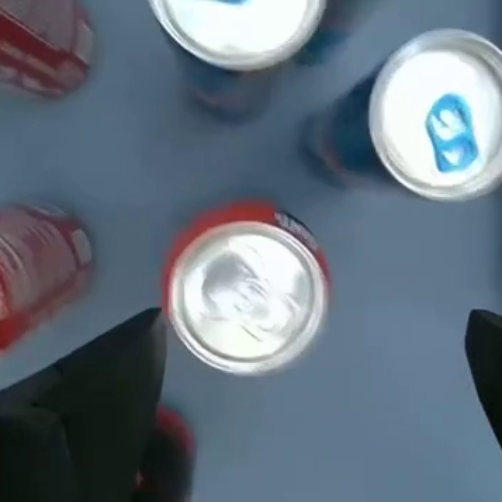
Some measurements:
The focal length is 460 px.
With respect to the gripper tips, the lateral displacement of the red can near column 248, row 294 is 2.2 cm to the left.
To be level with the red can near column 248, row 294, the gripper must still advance 4.5 cm.
